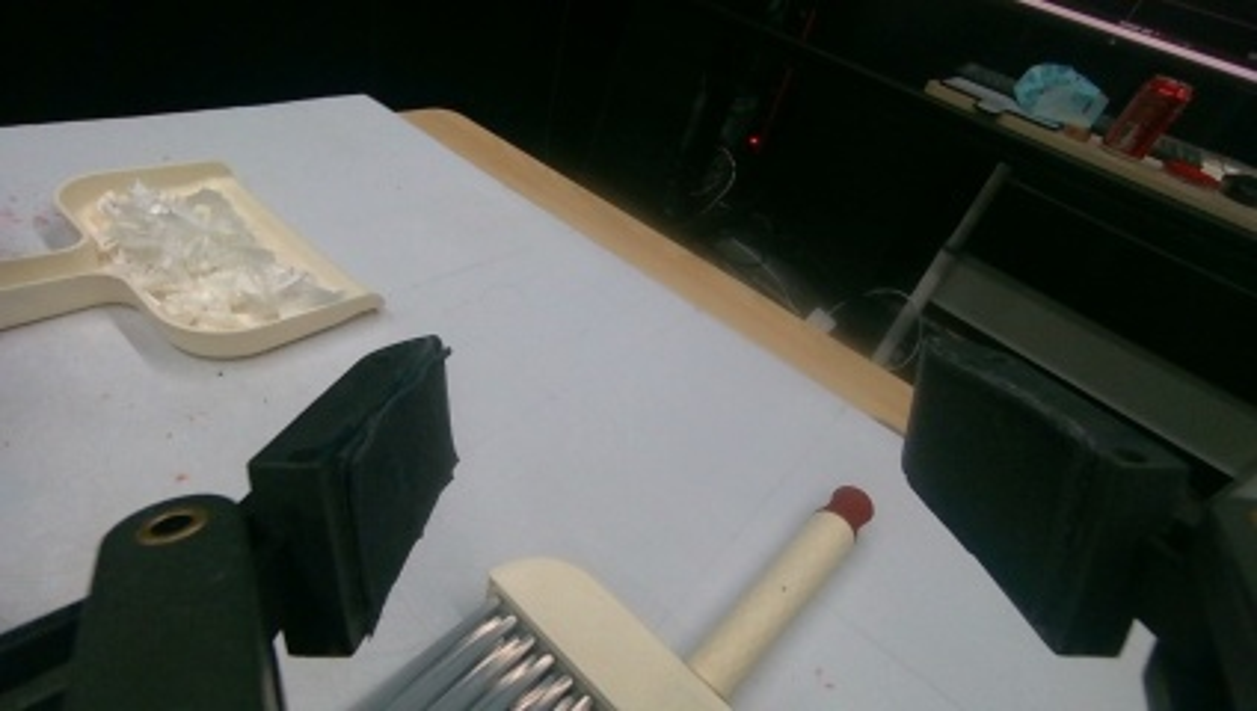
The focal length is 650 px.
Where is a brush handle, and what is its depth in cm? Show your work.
Position in the image: (775, 599)
Edges: (766, 572), (804, 605)
Apparent size = √((804 - 766)² + (605 - 572)²) = 50 px
Physical size ≈ 2.0 cm
Depth = focal length · physical size / apparent size = 650 · 2.0 / 50 = 26.0 cm
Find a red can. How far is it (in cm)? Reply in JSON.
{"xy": [1163, 96], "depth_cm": 94.9}
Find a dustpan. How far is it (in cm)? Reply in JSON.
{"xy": [57, 282], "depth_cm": 30.1}
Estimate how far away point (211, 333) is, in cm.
29.8
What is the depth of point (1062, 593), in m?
0.07
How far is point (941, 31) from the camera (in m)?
1.59
